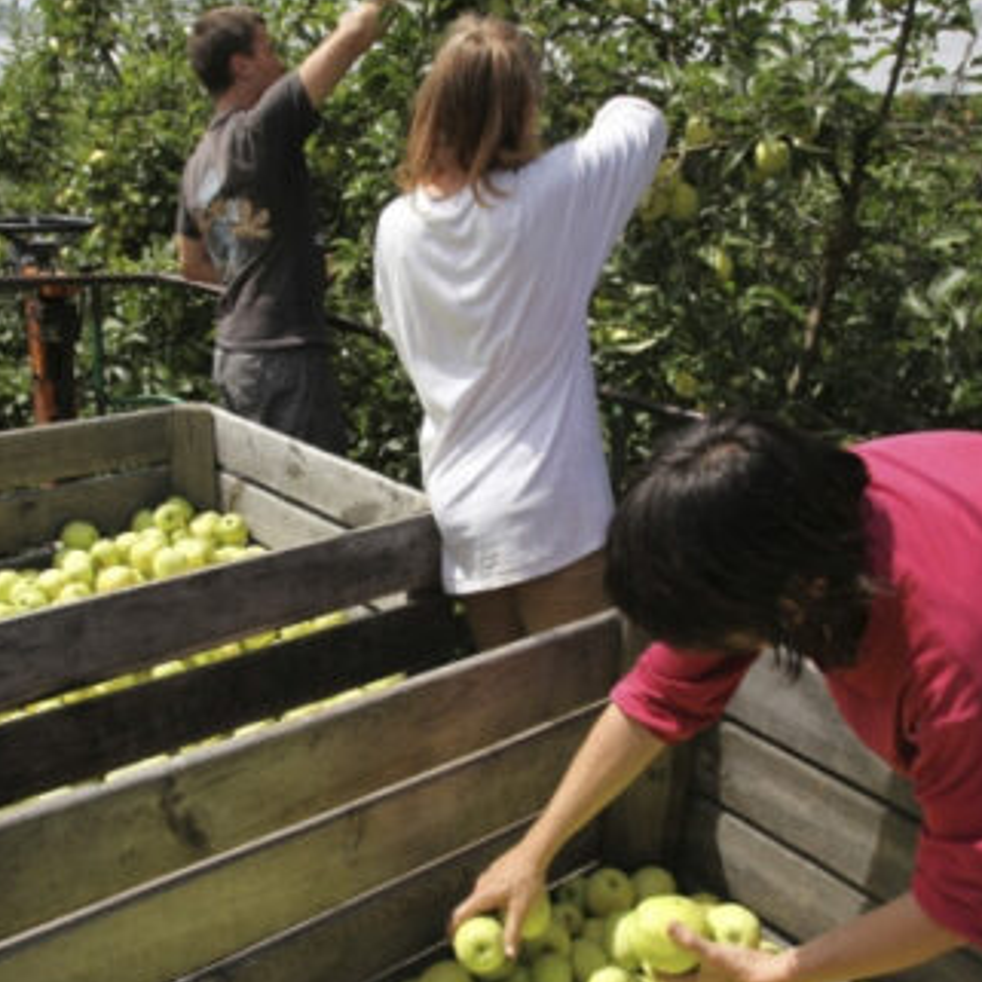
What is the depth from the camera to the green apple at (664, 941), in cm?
185.6
